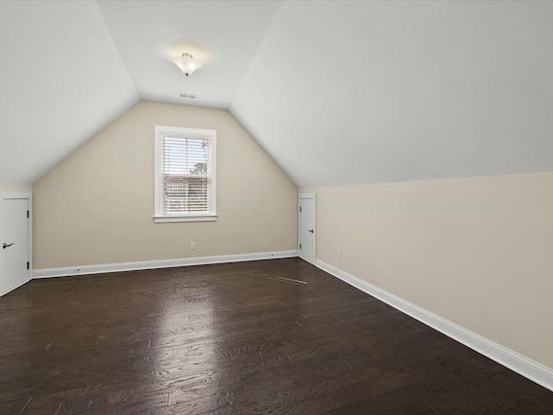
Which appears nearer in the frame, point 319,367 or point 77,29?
point 319,367

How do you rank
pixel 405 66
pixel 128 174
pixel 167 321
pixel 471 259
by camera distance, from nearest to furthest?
pixel 405 66
pixel 471 259
pixel 167 321
pixel 128 174

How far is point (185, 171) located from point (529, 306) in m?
4.59

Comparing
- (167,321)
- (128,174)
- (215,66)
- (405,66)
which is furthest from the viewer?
(128,174)

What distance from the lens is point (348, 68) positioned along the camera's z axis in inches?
82.7

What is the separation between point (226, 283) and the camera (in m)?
3.77

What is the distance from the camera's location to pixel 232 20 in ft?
7.86

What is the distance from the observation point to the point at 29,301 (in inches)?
125

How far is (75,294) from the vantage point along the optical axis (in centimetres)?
338

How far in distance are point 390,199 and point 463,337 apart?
1.43 m

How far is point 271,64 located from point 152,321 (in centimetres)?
284

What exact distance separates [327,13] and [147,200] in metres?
3.82

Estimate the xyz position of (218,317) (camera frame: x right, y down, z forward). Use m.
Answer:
(-0.57, 1.08, 2.71)

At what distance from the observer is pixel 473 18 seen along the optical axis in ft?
4.22

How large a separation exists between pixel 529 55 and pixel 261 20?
1.98 m

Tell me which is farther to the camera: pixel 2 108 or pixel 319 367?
pixel 2 108

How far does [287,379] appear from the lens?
1.76 meters

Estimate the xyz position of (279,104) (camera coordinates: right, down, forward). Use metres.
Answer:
(0.04, -1.28, 3.38)

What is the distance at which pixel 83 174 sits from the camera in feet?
13.8

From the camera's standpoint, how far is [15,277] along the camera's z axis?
142 inches

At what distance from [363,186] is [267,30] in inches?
79.5

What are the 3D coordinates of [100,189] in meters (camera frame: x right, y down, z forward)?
(-2.70, -0.29, 4.30)

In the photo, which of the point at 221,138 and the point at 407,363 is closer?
the point at 407,363
